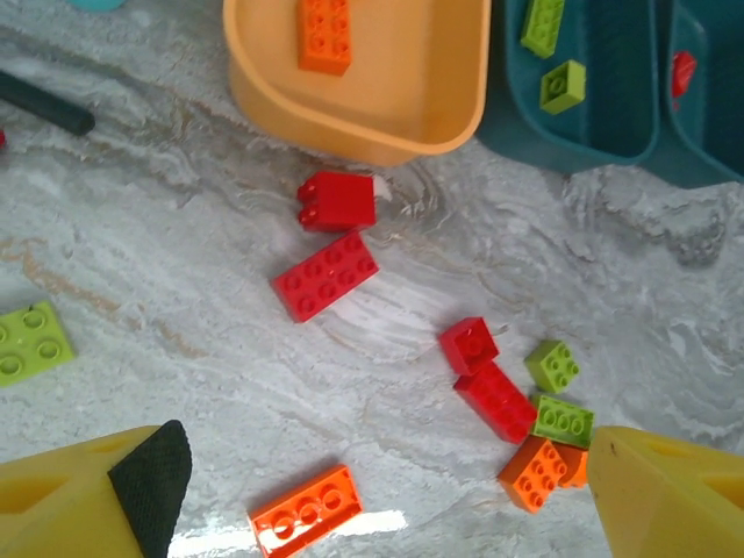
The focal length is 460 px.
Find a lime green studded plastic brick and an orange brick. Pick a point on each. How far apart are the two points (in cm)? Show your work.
Lime green studded plastic brick: at (35, 345), depth ≈ 21.7 cm
Orange brick: at (536, 467), depth ≈ 33.9 cm
Gap across the image ≈ 30.4 cm
Depth gap = 33.9 − 21.7 = 12.2 cm
Straight-line distance = √(gap across the image² + depth gap²) = √(30.4² + 12.2²) = 32.8 cm
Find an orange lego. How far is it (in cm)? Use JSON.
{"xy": [306, 514], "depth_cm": 27.8}
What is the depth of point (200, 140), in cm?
28.0
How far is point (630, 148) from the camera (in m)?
0.38
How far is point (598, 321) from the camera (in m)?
0.42
